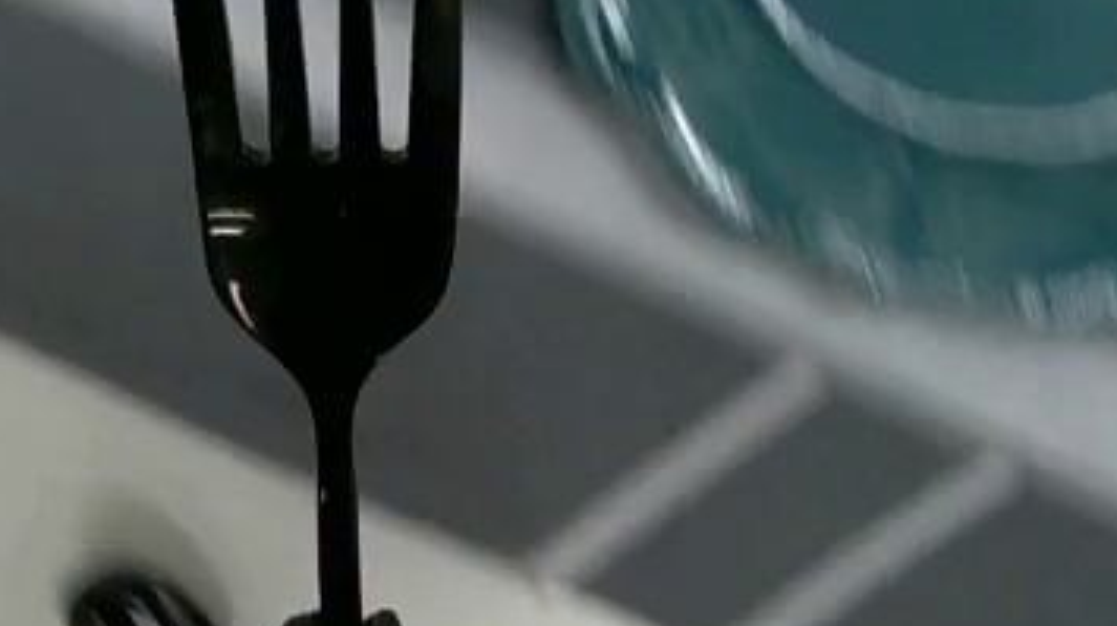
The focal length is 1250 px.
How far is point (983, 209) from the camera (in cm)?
26.1
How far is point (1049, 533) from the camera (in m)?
0.279
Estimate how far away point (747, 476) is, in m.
0.292
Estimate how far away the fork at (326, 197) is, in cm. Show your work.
Real size ≈ 2.6 cm
Edge pixels: (199, 203), (457, 192)
Size in pixels = √((457 − 199)² + (203 − 192)²) = 258 px
Distance = focal length × real size ÷ size in pixels = 1250 × 2.6 ÷ 258 = 12.6 cm
